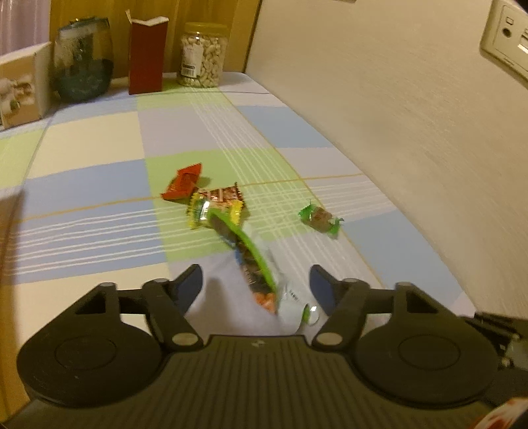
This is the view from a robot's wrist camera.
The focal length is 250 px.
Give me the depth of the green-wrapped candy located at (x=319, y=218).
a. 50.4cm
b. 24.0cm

b

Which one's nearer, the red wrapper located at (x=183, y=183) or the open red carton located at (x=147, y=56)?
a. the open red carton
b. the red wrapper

b

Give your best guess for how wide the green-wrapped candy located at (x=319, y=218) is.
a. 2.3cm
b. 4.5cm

a

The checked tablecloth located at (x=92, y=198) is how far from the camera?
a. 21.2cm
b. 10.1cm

a

